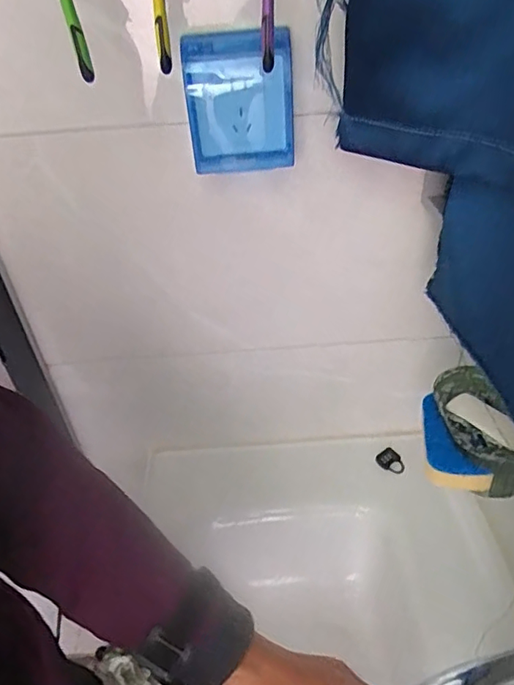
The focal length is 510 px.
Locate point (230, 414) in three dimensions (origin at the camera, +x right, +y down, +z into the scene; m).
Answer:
(-0.041, 0.110, 0.780)

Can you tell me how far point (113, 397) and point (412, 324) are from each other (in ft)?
1.443

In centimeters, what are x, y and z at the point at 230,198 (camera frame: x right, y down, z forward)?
(-2.9, -15.7, 55.6)

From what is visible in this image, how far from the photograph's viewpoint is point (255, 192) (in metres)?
0.564

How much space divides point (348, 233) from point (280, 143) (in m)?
0.150

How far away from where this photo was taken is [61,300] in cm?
65.5

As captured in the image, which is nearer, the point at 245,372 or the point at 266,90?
the point at 266,90

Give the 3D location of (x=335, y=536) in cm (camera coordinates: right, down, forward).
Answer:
(11.4, 28.1, 73.8)

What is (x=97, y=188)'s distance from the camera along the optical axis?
557 millimetres

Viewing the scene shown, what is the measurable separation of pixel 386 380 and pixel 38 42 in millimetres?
596

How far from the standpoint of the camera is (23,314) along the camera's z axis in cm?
66.6

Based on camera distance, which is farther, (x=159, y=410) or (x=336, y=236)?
(x=159, y=410)

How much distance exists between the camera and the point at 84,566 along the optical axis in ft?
1.237

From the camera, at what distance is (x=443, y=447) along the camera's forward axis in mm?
517

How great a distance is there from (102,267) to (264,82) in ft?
0.947

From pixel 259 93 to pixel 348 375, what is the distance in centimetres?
41.6

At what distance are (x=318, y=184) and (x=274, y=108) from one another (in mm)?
103

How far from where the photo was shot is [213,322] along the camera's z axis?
67.0cm

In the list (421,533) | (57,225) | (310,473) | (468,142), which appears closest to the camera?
(468,142)

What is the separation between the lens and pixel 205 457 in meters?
0.810

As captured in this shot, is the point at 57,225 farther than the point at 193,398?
No

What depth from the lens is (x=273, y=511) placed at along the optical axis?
771 mm

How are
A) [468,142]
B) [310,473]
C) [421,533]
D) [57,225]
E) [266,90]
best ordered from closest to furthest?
[468,142] < [266,90] < [57,225] < [421,533] < [310,473]
